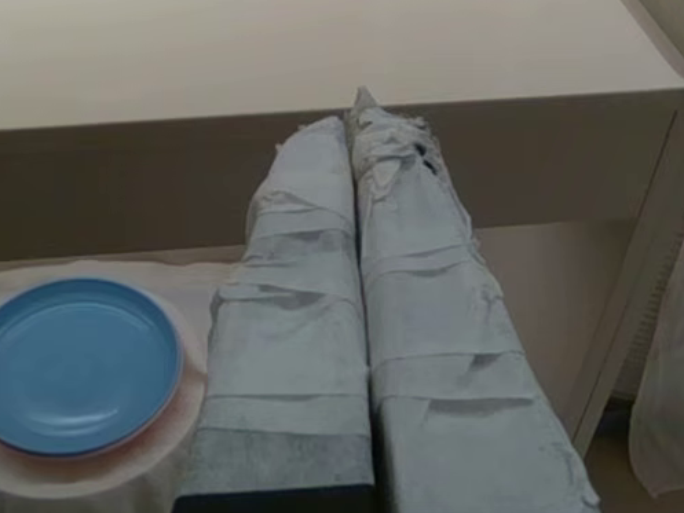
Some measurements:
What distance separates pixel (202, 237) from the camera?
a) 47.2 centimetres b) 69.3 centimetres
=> a
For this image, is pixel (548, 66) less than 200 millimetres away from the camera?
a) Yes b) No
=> b
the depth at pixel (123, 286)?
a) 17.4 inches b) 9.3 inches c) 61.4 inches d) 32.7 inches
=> d
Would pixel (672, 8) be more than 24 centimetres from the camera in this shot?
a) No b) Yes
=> b
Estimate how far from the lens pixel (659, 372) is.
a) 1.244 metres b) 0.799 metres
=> b
